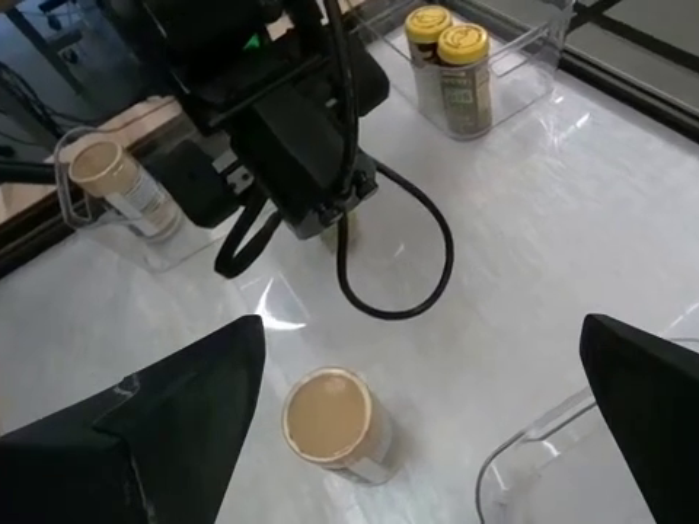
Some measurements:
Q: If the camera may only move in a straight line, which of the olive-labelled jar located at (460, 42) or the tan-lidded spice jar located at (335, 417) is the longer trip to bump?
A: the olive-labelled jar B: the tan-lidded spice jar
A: A
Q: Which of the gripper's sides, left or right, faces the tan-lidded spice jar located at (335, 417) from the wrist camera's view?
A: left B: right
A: A
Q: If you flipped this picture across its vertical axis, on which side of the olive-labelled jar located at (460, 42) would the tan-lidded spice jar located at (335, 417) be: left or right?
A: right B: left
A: A
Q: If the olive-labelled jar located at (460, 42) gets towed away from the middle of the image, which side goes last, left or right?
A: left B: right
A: A
